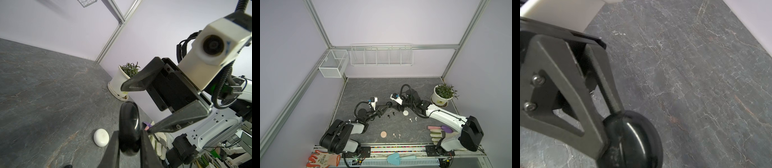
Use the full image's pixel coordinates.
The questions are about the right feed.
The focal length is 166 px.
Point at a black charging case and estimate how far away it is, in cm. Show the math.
Location: (631, 154)
Opposite edges: (606, 149), (662, 157)
Span in the image = √((662 − 606)² + (157 − 149)²) = 57 px
True span ≈ 3.5 cm
Distance from the camera = focal length × true span / span in the image = 166 × 3.5 / 57 = 10.2 cm
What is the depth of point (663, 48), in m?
0.444
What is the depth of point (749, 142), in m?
0.335
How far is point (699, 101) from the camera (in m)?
0.370
